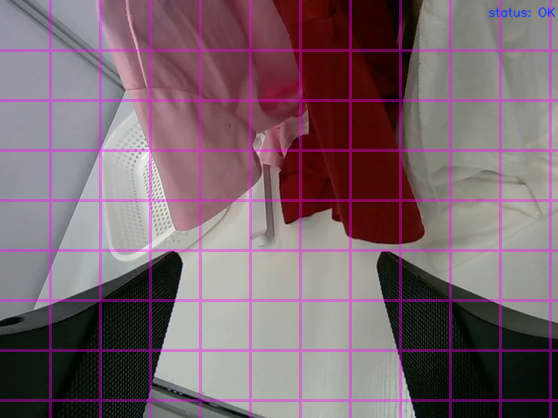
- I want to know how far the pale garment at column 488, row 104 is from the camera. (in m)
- 0.223m
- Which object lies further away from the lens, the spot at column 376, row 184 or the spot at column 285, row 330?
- The spot at column 285, row 330
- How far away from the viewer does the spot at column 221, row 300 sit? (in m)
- 0.523m
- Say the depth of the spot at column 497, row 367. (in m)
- 0.066m
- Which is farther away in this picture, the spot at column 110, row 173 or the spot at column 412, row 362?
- The spot at column 110, row 173
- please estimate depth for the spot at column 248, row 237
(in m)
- 0.542m
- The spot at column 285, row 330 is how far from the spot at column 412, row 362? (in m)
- 0.363m
